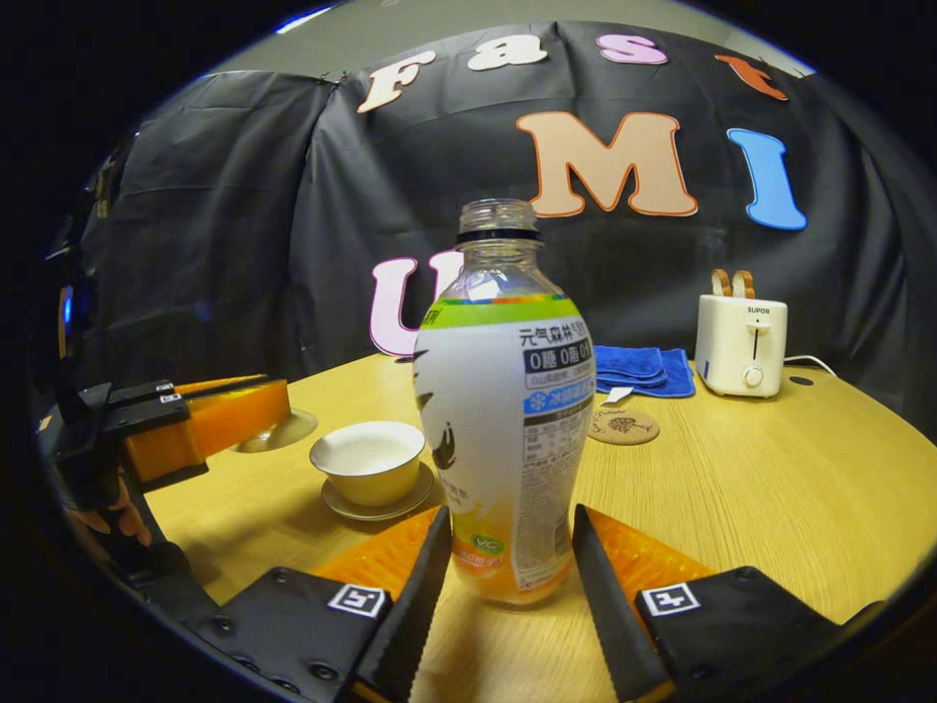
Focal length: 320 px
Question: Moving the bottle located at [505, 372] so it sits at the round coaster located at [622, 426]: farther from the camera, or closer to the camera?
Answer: farther

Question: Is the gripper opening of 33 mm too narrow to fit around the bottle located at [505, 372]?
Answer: yes

